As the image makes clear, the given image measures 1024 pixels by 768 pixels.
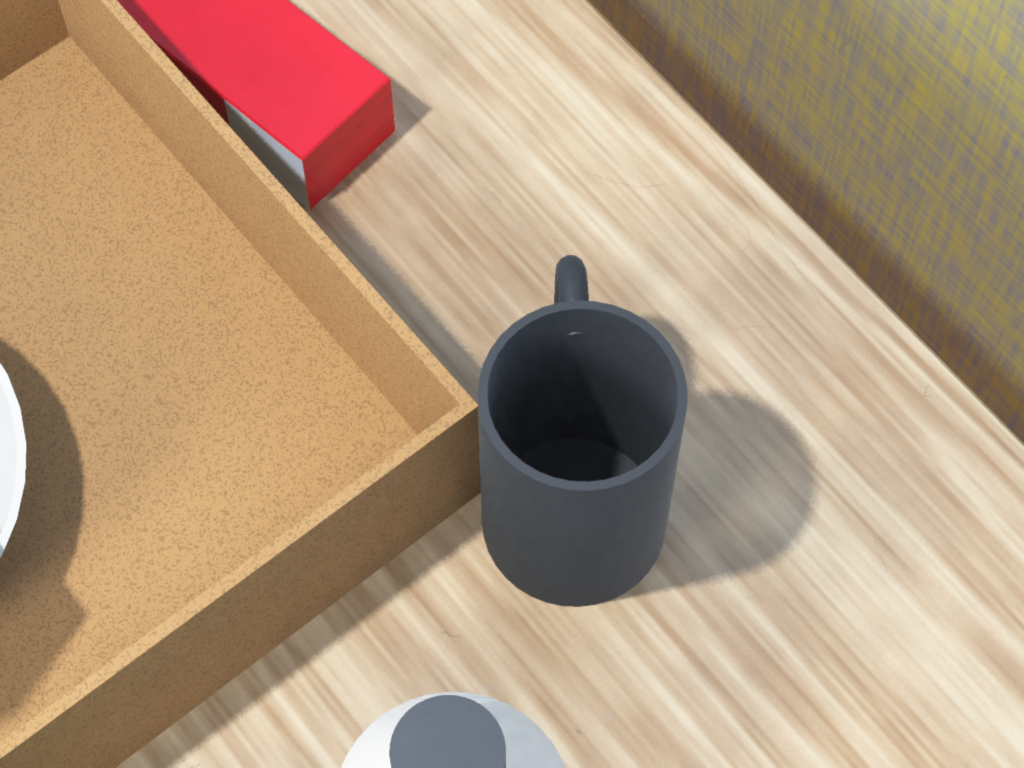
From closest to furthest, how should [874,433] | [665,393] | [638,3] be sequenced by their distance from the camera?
[665,393], [874,433], [638,3]

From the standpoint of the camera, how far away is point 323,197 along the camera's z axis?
85.1 cm

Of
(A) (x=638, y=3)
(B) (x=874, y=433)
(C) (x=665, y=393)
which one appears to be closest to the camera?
(C) (x=665, y=393)

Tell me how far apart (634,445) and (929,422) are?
4.42 inches

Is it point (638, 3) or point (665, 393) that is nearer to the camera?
point (665, 393)

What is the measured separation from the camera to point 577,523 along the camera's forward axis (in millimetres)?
709

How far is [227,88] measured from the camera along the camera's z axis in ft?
2.716

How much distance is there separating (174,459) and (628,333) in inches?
7.33

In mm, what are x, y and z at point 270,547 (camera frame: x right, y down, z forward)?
(-78, 53, 710)

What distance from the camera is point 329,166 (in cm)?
83.7

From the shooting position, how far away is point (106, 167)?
2.803 feet

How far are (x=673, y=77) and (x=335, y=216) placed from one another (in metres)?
0.452

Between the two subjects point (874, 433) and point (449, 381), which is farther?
point (874, 433)

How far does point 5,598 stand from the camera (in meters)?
0.779

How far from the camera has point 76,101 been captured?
86.7 centimetres

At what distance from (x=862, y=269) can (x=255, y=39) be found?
471mm

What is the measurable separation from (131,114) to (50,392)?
12.2 cm

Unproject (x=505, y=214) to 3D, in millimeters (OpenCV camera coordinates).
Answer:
(-2, -65, 849)

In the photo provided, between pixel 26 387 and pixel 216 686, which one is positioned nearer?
pixel 216 686

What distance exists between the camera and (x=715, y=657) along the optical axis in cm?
77.3

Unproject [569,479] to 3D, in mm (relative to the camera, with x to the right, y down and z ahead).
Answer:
(21, 34, 797)

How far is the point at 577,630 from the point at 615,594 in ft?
0.060

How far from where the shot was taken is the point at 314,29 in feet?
2.754
